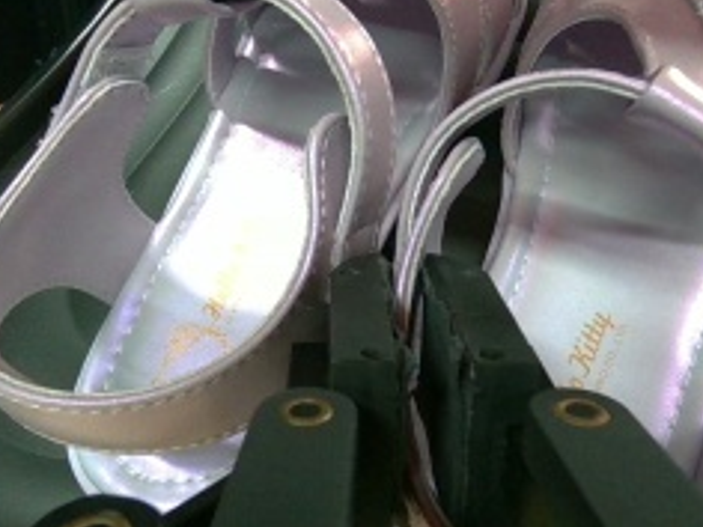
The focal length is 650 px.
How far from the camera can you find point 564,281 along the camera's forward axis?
0.133 m

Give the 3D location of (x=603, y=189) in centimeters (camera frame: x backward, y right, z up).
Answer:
(-13.9, 5.4, 1.6)

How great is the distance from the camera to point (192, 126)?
0.192 metres

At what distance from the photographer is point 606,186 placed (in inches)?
5.48

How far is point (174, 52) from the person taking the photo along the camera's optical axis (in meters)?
0.208

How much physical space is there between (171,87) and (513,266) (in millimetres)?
125

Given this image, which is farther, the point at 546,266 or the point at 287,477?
the point at 546,266

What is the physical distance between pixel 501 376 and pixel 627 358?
0.186ft

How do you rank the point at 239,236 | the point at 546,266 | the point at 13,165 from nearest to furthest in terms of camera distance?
the point at 546,266, the point at 239,236, the point at 13,165

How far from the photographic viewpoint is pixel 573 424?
0.067m

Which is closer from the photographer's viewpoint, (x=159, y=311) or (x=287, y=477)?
(x=287, y=477)

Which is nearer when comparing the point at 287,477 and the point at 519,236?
the point at 287,477

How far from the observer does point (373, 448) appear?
0.253 ft

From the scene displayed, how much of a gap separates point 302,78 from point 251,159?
0.076 feet

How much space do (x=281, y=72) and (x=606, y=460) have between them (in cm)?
12.4

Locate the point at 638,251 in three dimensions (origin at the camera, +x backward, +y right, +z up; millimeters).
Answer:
(-142, 63, 3)

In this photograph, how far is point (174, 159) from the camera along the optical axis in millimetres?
187

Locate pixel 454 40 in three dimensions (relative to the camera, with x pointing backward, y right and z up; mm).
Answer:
(-136, 22, 47)

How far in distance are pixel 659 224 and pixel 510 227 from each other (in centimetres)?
3.4

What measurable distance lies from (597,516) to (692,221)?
102mm

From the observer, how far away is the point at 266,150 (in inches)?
6.27

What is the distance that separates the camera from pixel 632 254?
0.465ft

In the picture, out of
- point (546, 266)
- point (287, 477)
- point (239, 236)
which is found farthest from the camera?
point (239, 236)
